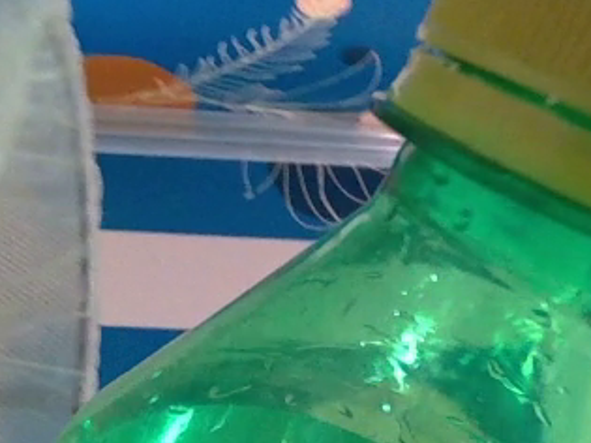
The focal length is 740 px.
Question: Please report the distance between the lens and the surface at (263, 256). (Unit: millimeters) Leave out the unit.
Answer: 856

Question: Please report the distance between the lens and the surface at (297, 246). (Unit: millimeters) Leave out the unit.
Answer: 864

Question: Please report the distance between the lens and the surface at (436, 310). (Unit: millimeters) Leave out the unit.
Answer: 71

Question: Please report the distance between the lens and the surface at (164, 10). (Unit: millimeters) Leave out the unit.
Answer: 691

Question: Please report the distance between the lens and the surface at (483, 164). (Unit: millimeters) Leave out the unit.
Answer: 70

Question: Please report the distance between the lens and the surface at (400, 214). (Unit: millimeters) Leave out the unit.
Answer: 77

